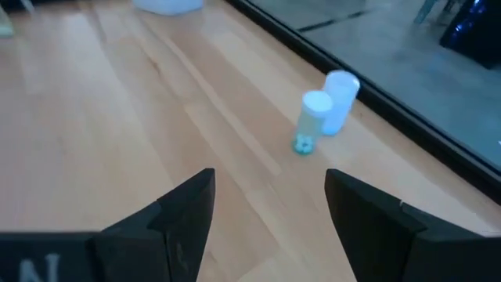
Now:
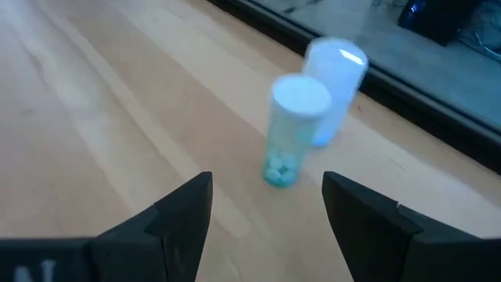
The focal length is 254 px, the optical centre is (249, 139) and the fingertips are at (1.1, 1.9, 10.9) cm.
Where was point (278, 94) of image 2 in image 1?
[306, 101]
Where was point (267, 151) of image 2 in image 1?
[296, 132]
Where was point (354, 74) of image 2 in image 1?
[351, 93]
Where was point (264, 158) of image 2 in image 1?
[294, 137]
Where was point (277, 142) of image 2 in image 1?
[302, 128]
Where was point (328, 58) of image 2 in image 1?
[336, 83]
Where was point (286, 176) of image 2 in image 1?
[306, 148]
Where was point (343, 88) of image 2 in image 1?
[344, 101]
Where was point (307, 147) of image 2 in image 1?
[320, 133]
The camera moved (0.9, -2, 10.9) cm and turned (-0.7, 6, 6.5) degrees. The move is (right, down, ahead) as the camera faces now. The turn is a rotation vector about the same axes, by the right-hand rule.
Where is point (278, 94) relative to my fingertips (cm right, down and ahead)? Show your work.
In image 1: (306, 101)
Lens distortion: small
With the camera's turn undone = (306, 101) rotated by (0.7, -6, -6.5) degrees = (274, 94)
Disparity in x = 274 − 278 = -4 px, too small to triangulate
Estimated depth ≈ 10.9 cm
Right of the camera = (x − centre x) × depth / focal length = (278 − 249) × 10.9 / 254 = 1.2 cm
Down from the camera = (y − centre y) × depth / focal length = (94 − 139) × 10.9 / 254 = -1.9 cm
From the fingertips = (right, down, depth) − fingertips = (1.2, -1.9, 10.9) − (1.1, 1.9, 10.9) = (0.1, -3.8, 0.0) cm
Between the fingers? no
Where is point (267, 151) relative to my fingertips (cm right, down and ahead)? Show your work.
In image 1: (296, 132)
Lens distortion: small
With the camera's turn undone = (296, 132) rotated by (0.7, -6, -6.5) degrees = (268, 125)
Disparity in y = 125 − 151 = -26 px
Pixels from centre = 125 − 139 = -14 px
Depth = (focal length × move down − pixels from centre × move ahead) / disparity = (254 × (-2) − (-14) × 10.9) / (-26) = (-508 − (-152.6)) / (-26) = -355.4 / (-26) = 13.7 cm
Right of the camera = (x − centre x) × depth / focal length = (267 − 249) × 13.7 / 254 = 1.0 cm
Down from the camera = (y − centre y) × depth / focal length = (151 − 139) × 13.7 / 254 = 0.6 cm
From the fingertips = (right, down, depth) − fingertips = (1.0, 0.6, 13.7) − (1.1, 1.9, 10.9) = (-0.1, -1.3, 2.8) cm
Between the fingers? no
